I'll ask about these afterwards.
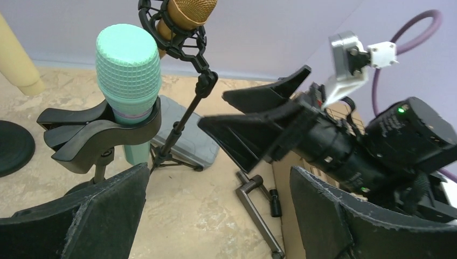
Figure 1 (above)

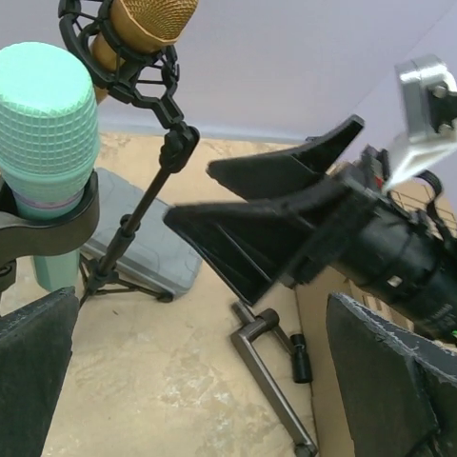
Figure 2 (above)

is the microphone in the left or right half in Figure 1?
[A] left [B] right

A

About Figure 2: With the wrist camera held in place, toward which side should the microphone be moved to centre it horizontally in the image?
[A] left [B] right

B

